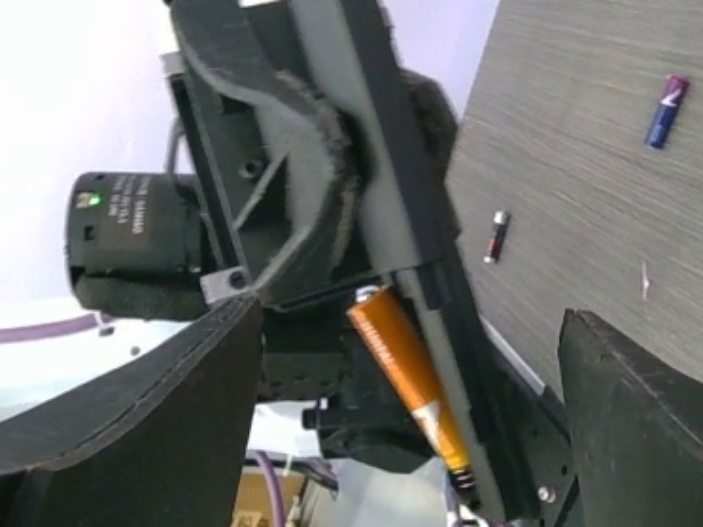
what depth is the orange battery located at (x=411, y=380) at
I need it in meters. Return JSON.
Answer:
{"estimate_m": 0.156}
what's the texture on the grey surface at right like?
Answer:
It has fine streaks, like wood grain.
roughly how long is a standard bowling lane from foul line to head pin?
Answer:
About 18.3 m, or 60 feet.
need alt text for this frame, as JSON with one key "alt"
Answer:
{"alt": "Wrist-camera view of dark robot hardware beside a grey surface with small batteries on it"}
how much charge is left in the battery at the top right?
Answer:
Can't tell, since a photo doesn't show a battery's charge level.
